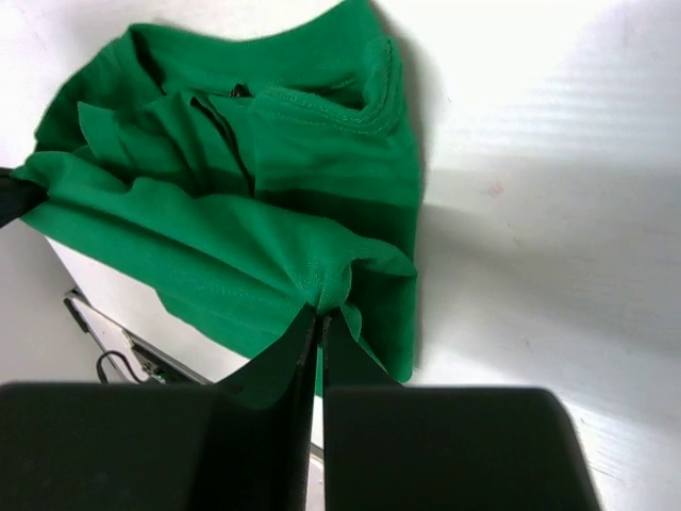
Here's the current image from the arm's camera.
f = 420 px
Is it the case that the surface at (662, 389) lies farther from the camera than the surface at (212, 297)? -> No
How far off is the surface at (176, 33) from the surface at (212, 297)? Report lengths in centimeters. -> ~12.8 centimetres
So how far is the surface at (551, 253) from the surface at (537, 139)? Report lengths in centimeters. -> That's roughly 4.3 centimetres.
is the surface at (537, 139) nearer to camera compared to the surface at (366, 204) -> Yes
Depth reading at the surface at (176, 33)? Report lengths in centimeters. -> Maybe 19.8 centimetres.
